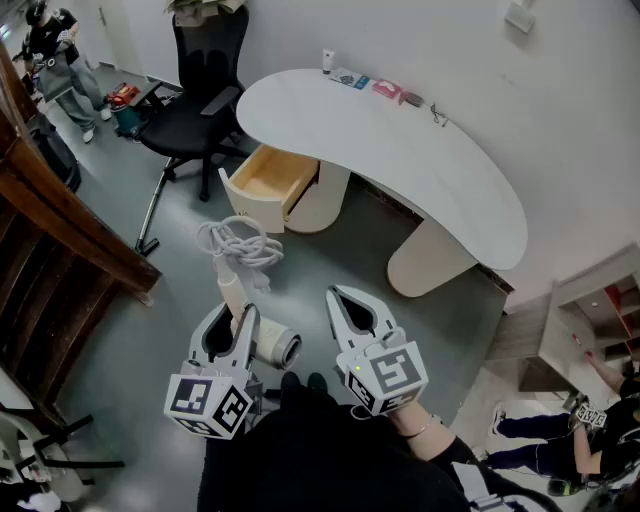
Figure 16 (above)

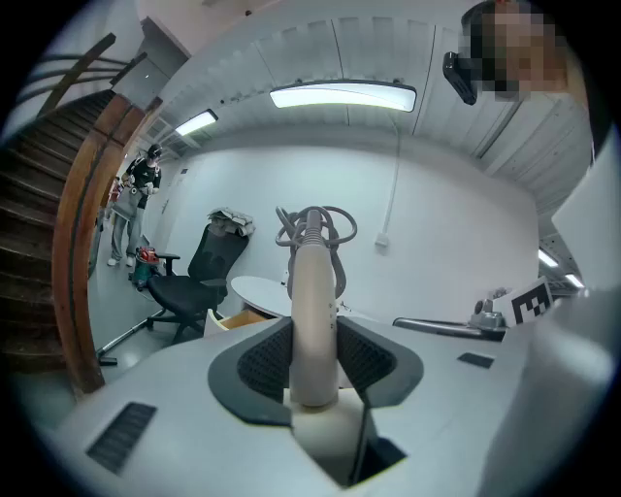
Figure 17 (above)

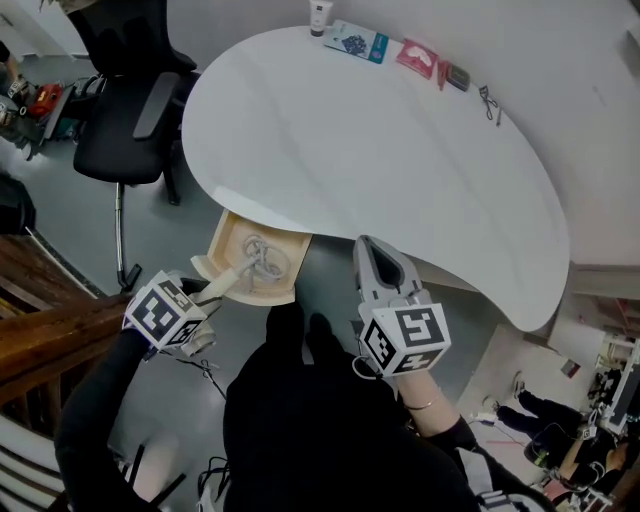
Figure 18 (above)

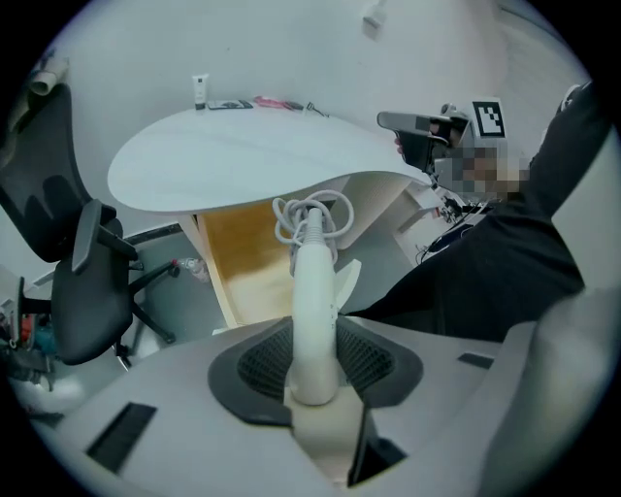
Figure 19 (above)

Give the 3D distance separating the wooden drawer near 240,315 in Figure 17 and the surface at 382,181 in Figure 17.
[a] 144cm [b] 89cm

a

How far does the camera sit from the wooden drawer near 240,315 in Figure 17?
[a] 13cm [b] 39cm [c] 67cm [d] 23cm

c

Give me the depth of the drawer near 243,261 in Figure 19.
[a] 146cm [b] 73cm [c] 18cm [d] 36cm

d

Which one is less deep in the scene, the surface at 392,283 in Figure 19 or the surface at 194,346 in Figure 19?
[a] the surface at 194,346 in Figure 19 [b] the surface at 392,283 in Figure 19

a

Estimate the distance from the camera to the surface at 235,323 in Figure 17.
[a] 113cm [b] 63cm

b

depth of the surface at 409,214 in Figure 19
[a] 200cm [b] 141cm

b

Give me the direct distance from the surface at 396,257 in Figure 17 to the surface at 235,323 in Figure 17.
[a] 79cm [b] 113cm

b

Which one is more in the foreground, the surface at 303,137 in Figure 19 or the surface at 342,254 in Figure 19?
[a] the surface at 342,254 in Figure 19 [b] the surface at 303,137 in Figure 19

b

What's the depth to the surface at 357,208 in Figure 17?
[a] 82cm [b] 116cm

b

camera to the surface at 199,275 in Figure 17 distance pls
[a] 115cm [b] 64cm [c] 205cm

a

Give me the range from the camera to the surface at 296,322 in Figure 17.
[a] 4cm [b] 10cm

b

